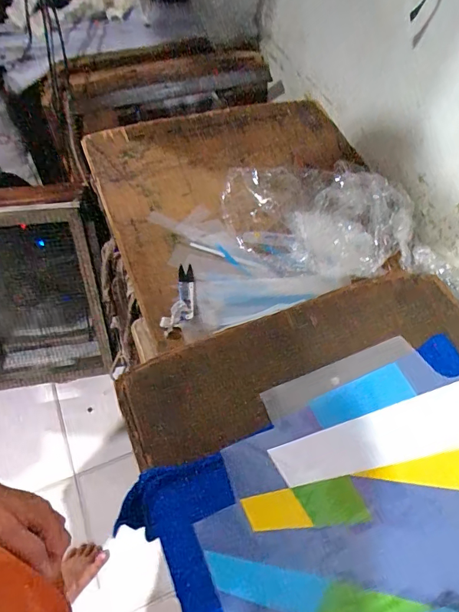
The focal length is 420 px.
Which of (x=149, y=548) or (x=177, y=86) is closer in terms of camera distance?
(x=177, y=86)

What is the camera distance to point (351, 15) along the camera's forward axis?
3.272 ft

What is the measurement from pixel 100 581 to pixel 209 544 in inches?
33.24

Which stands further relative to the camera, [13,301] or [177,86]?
[13,301]

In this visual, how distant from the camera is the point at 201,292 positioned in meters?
0.76

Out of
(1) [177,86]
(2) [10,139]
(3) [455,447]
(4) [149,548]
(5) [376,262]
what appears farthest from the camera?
(2) [10,139]

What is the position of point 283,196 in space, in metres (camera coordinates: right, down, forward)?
(0.114, -0.230, 0.876)

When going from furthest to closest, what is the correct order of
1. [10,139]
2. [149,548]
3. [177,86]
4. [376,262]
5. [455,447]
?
[10,139], [149,548], [177,86], [376,262], [455,447]

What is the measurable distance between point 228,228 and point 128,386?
1.237 feet

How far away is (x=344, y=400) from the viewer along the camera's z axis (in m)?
0.64

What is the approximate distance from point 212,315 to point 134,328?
0.14 meters

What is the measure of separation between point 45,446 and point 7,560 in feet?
3.73

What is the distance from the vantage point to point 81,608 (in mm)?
1112

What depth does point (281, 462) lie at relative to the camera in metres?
0.58

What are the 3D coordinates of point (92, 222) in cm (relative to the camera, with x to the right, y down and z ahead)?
(-38.2, -23.2, 115.8)

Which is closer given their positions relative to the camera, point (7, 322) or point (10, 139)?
point (7, 322)

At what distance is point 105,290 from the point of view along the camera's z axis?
34.38 inches

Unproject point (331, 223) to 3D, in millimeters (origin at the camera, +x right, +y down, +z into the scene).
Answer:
(206, -167, 840)

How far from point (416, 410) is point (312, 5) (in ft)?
3.30

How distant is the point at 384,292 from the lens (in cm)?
75.4

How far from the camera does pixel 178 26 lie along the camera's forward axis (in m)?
1.29

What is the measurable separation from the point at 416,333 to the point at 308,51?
2.779 feet

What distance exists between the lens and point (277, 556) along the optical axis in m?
0.52
